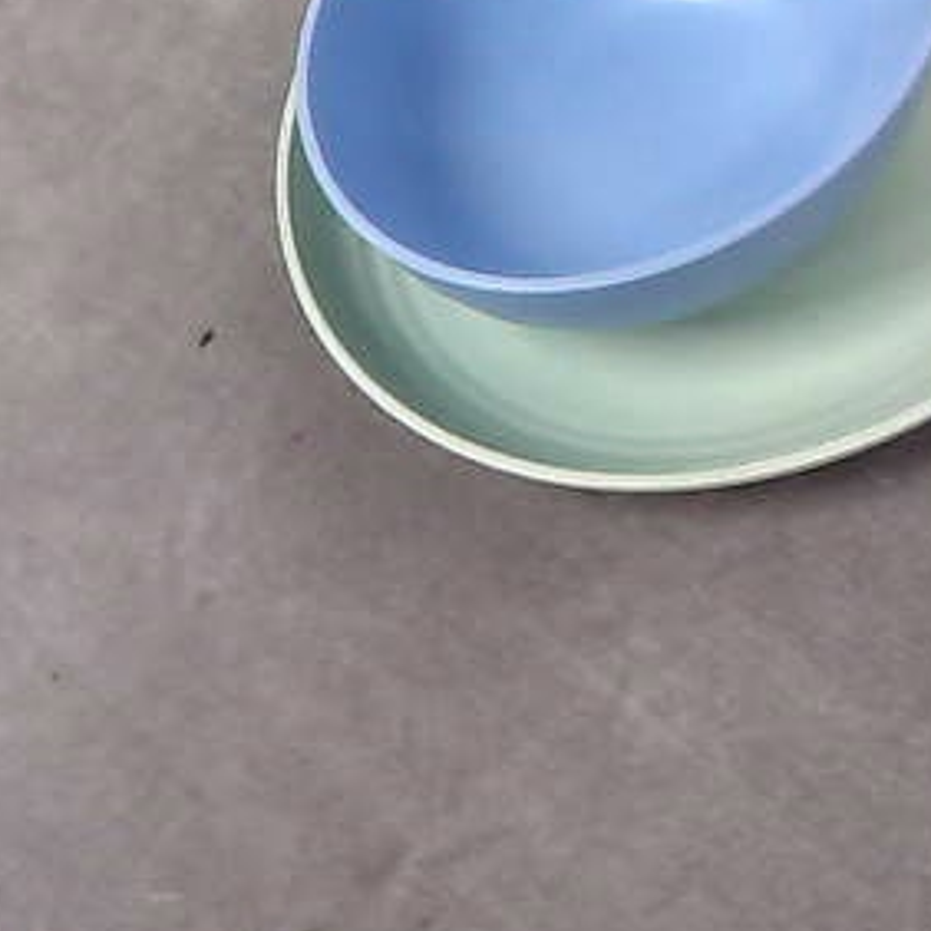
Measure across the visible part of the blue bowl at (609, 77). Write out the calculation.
True span ≈ 13.2 cm
Opposite edges: (302, 85), (919, 85)
Span in the image = 919 − 302 = 617 px
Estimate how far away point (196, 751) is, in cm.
35.6
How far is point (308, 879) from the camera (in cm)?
33.4
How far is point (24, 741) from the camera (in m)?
0.377
